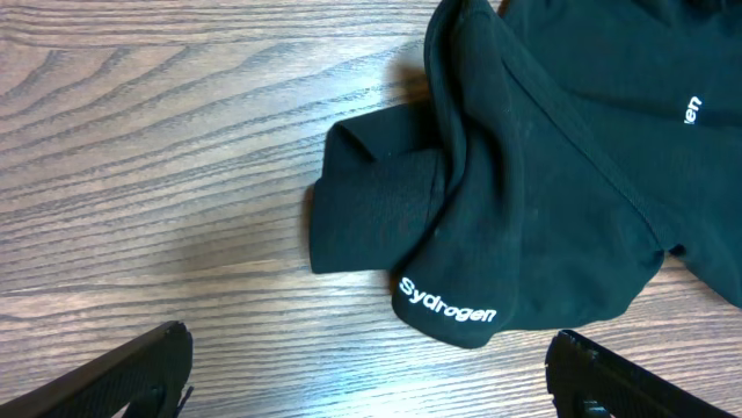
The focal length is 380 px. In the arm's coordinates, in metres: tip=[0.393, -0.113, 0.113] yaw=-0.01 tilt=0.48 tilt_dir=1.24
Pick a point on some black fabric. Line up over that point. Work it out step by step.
Black fabric: at (518, 189)
Going straight down, the gripper lands at: (339, 274)
Gap right in the picture ≈ 0.071 m
Gap up in the picture ≈ 0.043 m
Picture right, in the arm's axes = (cos(yaw), sin(yaw)) = (cos(-0.01), sin(-0.01)) = (1.000, -0.010)
Picture up, in the arm's axes = (-sin(yaw), cos(yaw)) = (0.010, 1.000)
Move = gap right · picture right + gap up · picture up = 0.071 · (1.000, -0.010) + 0.043 · (0.010, 1.000) = (0.071, 0.042) m
New position = tip + move = (0.393, -0.113) + (0.071, 0.042) = (0.464, -0.071) m
Length of the move = √(0.071² + 0.042²) = 0.082 m
Lined up to begin with (within 0.02 m)? 0.082 ≥ 0.02, so no
